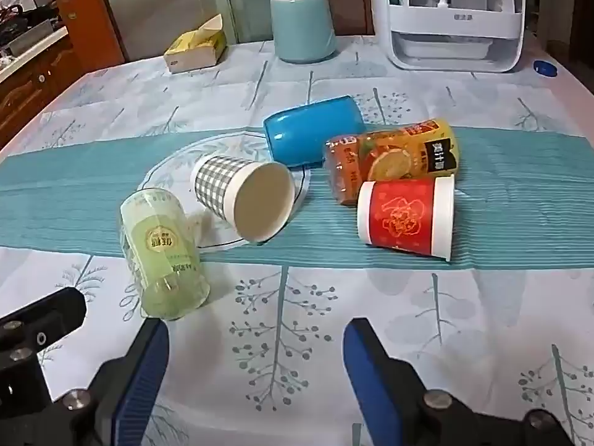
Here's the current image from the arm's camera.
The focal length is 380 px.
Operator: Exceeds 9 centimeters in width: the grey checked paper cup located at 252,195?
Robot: no
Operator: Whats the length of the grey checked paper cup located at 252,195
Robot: I'd say 9.5 centimeters.
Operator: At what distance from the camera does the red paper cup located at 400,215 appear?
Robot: Around 27.4 centimeters.
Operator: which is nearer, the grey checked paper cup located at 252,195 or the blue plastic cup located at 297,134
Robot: The grey checked paper cup, I think.
